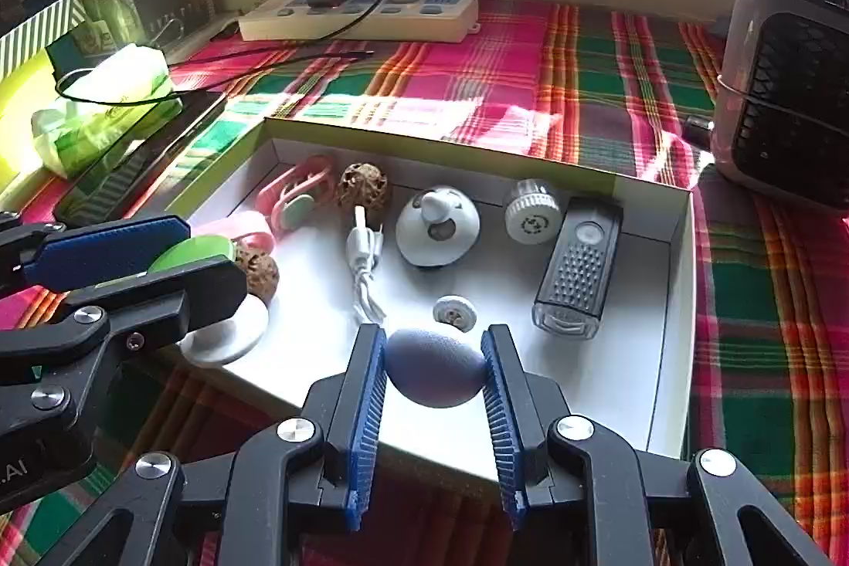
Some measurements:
Input: Working rightmost-first in the camera view, which should be grasped before the other, the grey portable heater at column 820, row 65 or the white round gadget at column 532, row 215?
A: the grey portable heater
B: the white round gadget
Output: A
Input: If this image were displayed mirrored, would the grey portable heater at column 820, row 65 show up on the left or right half?
A: right
B: left
Output: B
